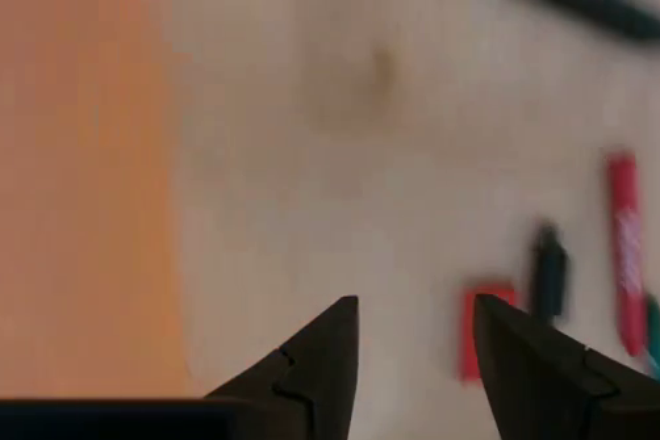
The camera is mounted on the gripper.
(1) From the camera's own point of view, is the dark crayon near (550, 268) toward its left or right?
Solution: Right
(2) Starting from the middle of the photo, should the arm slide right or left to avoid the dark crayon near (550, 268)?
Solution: Left
